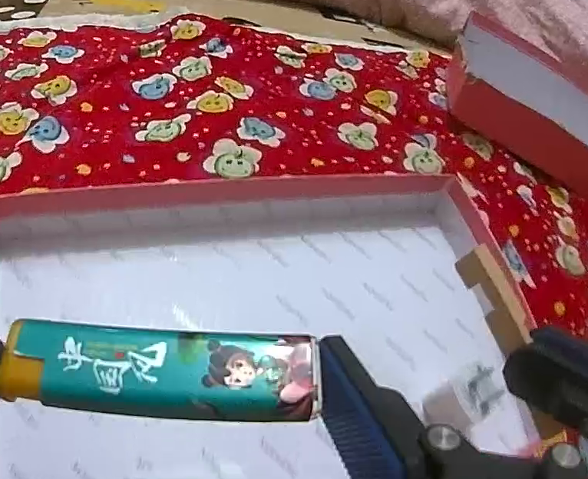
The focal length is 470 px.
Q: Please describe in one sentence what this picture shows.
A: A gripper is positioned beside a teal lighter decorated with a cartoon figure and white writing, above an open box with a white interior that rests on a red fabric patterned with smiling flowers.
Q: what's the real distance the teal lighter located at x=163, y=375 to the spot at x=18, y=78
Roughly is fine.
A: 34cm
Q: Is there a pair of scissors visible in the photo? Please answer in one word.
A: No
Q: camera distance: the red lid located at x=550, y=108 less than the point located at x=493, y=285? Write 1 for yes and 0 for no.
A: 0
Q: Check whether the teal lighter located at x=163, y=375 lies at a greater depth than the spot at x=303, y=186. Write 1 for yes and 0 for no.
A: 0
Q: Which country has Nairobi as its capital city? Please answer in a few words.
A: Kenya, in East Africa
